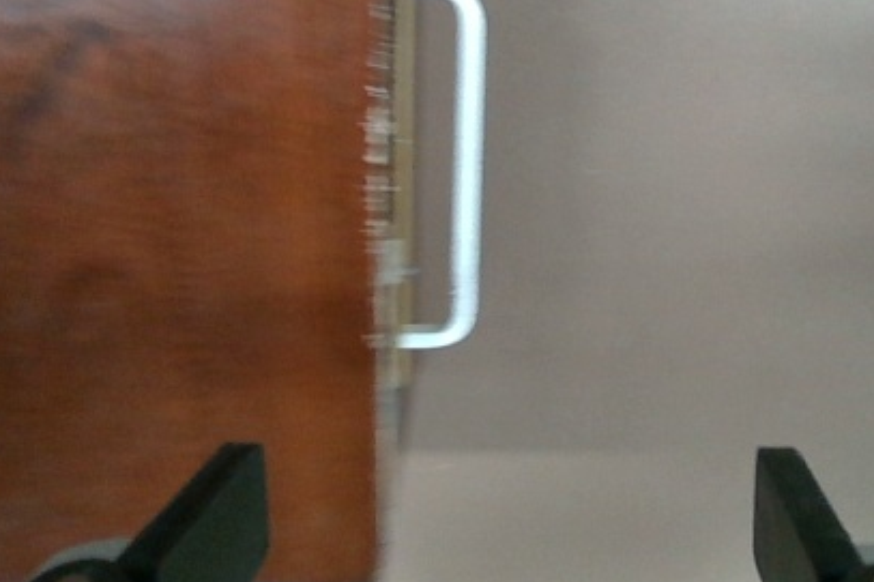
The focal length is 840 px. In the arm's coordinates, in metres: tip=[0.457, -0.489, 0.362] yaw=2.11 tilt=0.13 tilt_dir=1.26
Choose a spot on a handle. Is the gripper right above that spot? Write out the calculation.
Handle: pixel (467, 159)
Spot straight below the gripper: (494, 168)
Gap right in the image ≈ -0.017 m
Gap up in the image ≈ 0.005 m
Image right, in the arm's axes = (cos(yaw), sin(yaw)) = (cos(2.11), sin(2.11)) = (-0.513, 0.858)
Image up, in the arm's axes = (-sin(yaw), cos(yaw)) = (-0.858, -0.513)
Move = gap right × image right + gap up × image up = -0.017 × (-0.513, 0.858) + 0.005 × (-0.858, -0.513) = (0.004, -0.017) m
Goal = tip + move = (0.457, -0.489) + (0.004, -0.017) = (0.461, -0.506) m
Distance to move = √(0.004² + (-0.017)²) = 0.017 m
Lined up (within 0.02 m)? 0.017 < 0.02, so yes
